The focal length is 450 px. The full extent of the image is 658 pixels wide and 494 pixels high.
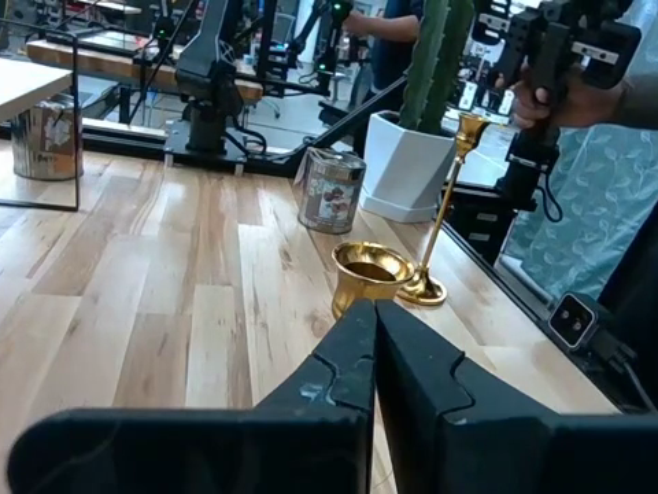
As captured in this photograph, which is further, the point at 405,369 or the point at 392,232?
the point at 392,232

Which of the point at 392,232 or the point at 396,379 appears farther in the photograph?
the point at 392,232

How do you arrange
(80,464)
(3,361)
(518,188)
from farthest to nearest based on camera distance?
(518,188), (3,361), (80,464)

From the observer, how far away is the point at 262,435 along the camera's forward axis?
3.5 centimetres

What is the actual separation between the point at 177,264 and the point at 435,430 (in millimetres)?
423

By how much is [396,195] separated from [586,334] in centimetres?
33.6

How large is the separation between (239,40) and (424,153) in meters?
0.347

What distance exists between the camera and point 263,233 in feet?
1.820

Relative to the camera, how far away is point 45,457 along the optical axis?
0.116 ft

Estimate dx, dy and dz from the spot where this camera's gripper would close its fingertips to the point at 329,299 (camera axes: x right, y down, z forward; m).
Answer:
(-0.011, 0.033, 0.339)

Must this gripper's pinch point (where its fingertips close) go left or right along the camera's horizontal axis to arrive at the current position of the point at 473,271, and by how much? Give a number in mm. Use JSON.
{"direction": "right", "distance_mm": 180}

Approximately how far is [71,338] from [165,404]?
96mm

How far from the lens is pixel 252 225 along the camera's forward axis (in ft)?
1.866

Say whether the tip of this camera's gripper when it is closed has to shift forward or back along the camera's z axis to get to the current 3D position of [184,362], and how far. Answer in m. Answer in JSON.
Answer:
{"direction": "forward", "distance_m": 0.220}

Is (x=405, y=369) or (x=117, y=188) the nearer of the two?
(x=405, y=369)

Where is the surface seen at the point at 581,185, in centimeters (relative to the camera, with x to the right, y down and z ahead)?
(113.8, -27.5, 197.0)

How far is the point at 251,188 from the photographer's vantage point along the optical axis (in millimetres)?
686

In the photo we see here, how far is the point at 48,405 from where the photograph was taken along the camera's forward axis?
272 mm

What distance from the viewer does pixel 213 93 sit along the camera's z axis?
66.8 centimetres

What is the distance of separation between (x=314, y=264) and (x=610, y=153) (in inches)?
73.54

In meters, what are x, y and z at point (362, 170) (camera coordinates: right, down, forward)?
(0.044, -0.100, 0.585)

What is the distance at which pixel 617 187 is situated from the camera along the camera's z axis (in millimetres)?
1844

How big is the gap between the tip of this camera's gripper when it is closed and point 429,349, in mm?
33

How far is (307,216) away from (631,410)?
41.2 cm

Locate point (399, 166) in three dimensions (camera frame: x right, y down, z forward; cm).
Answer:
(10.5, -11.9, 65.8)

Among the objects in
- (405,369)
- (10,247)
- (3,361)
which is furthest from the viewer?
(10,247)

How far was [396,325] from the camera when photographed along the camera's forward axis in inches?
3.49
